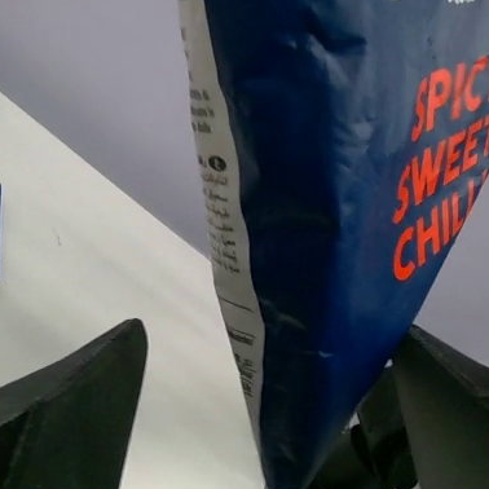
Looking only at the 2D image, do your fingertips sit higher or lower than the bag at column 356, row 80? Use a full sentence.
The fingertips are lower in the 2D image.

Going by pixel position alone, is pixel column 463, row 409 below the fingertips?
Yes.

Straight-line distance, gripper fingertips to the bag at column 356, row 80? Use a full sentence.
The bag at column 356, row 80 is located 89 mm from the end effector's fingertips.

